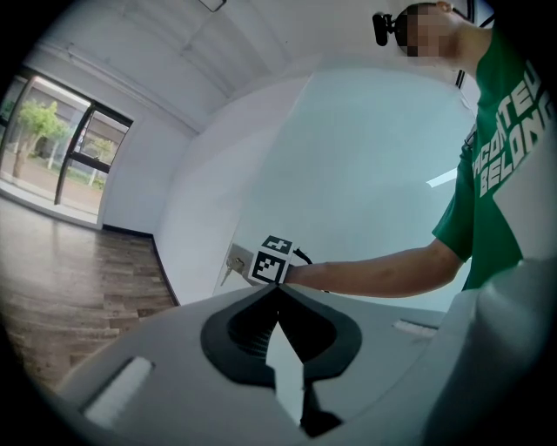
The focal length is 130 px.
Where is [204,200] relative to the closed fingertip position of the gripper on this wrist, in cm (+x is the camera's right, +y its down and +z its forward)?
(-68.0, -23.1, 97.7)

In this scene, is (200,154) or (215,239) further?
(200,154)

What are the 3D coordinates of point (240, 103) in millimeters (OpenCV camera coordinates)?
(-522, -1617, 1417)

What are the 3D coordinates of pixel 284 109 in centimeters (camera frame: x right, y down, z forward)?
(4.7, -93.9, 91.4)

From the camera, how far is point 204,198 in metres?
1.10

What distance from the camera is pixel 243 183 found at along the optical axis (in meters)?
0.87

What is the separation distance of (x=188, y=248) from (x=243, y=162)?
2.944 feet

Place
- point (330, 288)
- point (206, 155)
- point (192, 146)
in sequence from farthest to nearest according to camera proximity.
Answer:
point (192, 146)
point (206, 155)
point (330, 288)

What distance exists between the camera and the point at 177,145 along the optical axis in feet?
5.61

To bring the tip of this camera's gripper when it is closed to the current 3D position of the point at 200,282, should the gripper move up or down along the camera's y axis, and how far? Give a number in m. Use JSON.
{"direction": "down", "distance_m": 0.419}

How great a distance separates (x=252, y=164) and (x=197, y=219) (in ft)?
2.30

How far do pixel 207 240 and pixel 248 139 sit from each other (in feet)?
2.94

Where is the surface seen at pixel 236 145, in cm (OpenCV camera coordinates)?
(-38.7, -69.0, 107.6)

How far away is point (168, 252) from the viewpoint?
1.28 m

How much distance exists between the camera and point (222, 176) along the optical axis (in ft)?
3.40

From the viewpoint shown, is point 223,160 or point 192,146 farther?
point 192,146

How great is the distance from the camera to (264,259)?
219 millimetres

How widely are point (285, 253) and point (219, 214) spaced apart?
834mm

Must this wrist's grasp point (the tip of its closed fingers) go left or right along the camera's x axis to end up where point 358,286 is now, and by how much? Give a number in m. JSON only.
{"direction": "right", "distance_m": 0.119}

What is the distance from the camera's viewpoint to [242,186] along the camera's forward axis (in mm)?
870

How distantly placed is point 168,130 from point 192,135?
43.8cm

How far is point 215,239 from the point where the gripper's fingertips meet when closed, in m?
0.90

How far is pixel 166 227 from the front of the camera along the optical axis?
4.829 feet

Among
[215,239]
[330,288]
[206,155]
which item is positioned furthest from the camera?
[206,155]

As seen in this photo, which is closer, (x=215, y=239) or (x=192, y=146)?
(x=215, y=239)

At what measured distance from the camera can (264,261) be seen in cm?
21.9

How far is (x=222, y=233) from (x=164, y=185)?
191.7 cm
